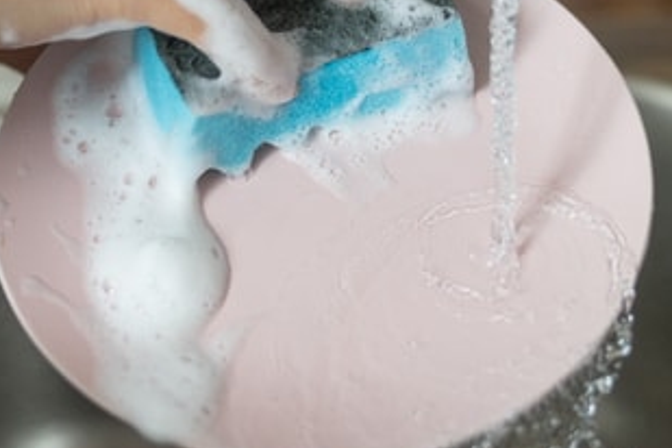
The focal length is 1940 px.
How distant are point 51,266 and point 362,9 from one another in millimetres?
137

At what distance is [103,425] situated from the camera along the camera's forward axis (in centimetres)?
85

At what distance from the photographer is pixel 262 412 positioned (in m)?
0.64

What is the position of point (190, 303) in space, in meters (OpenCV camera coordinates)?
(-0.05, 0.03, 0.67)

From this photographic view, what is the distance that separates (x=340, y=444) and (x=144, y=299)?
0.09 metres

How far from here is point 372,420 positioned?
2.10 ft

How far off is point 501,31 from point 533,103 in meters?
0.03

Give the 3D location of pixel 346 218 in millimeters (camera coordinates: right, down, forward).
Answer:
(4, -2, 687)

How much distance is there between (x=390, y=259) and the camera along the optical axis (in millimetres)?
681

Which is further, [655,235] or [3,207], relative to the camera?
[655,235]

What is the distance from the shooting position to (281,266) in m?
0.68

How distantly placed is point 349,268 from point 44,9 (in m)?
0.15

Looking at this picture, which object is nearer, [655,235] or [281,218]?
[281,218]

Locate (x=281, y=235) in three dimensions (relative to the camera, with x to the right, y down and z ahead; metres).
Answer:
(-0.02, 0.00, 0.68)

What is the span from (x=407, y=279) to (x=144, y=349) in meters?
0.10

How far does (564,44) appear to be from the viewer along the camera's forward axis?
71 cm

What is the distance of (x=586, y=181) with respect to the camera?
698 mm

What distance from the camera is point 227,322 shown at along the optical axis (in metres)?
0.67

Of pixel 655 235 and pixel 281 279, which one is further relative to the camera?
pixel 655 235

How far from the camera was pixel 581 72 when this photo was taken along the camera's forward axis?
0.71 meters

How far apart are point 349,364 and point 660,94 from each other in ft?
1.02
